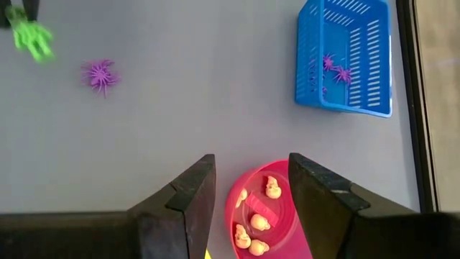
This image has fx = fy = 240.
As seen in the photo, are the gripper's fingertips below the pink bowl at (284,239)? no
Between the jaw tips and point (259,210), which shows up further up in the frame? the jaw tips
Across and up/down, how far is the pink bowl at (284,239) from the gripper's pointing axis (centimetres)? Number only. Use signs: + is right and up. [+5.2, -15.8]
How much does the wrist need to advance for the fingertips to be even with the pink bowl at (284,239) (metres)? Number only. 0.112
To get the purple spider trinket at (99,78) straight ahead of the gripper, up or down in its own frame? up
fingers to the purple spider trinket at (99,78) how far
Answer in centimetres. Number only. 17.7
